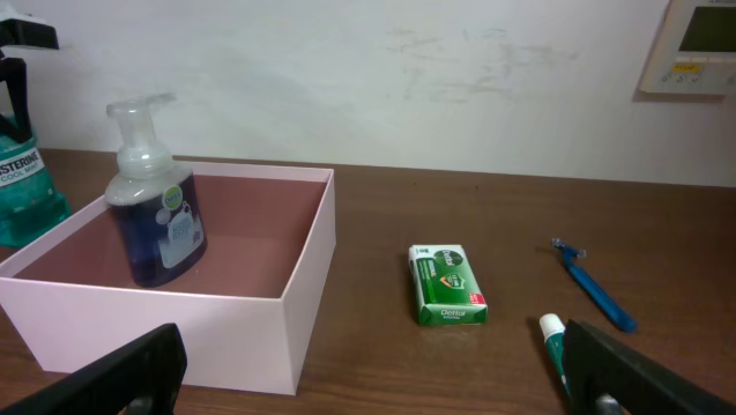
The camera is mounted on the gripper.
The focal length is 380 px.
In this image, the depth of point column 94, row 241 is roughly 312 millimetres.
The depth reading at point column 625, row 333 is 323 millimetres.
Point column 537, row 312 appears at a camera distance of 342 millimetres.
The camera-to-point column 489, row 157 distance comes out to 609 millimetres.
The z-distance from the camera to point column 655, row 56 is 504 millimetres.
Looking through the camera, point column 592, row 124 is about 568 millimetres away.
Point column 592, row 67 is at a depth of 529 millimetres.
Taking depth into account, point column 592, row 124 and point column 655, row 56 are 112 millimetres apart.
